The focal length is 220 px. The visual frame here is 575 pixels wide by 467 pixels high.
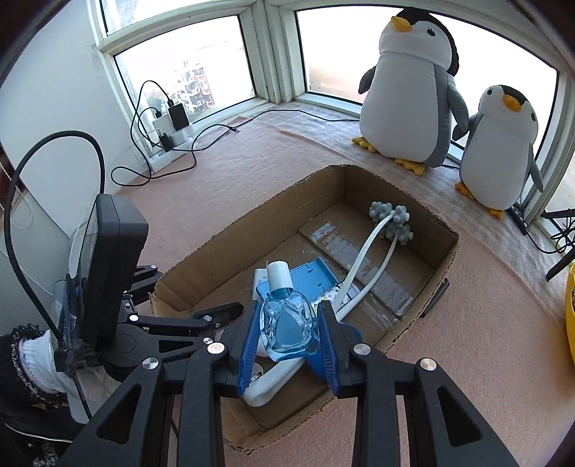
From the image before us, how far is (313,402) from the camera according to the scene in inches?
5.89

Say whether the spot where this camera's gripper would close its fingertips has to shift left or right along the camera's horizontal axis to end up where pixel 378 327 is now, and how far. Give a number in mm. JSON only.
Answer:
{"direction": "right", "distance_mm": 85}

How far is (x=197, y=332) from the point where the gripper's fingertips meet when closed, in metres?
0.08

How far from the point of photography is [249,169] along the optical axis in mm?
375

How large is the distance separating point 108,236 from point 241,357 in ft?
0.27

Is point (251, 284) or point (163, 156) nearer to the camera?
point (251, 284)

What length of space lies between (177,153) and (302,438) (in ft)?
1.88

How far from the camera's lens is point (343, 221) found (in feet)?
0.88

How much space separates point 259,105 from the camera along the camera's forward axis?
57.5cm

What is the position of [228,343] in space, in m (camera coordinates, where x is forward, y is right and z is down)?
(0.083, -0.025, 0.039)

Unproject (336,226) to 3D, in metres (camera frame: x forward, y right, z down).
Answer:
(0.264, 0.058, -0.028)

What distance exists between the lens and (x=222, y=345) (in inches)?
3.14

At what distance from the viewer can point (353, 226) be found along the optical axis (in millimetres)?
262

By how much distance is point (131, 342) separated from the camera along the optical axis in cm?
11.0

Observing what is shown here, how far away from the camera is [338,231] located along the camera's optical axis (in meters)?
0.26

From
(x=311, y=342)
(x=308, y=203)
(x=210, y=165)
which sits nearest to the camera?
(x=311, y=342)

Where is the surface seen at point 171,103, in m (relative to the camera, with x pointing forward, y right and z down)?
(0.393, -0.282, -0.350)

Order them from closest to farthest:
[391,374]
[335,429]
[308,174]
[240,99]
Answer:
[391,374], [335,429], [308,174], [240,99]

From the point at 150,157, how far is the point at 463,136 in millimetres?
657

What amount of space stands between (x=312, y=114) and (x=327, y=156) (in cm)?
22.8

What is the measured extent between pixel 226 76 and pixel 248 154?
1.106 ft

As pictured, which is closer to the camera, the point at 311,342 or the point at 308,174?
the point at 311,342

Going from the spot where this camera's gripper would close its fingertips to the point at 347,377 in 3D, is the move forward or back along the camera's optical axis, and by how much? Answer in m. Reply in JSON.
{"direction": "back", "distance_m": 0.062}

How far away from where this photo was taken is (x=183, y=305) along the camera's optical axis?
0.716 ft

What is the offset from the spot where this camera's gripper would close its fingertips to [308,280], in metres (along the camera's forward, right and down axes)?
(0.084, 0.017, -0.007)

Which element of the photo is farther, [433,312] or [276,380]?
[433,312]
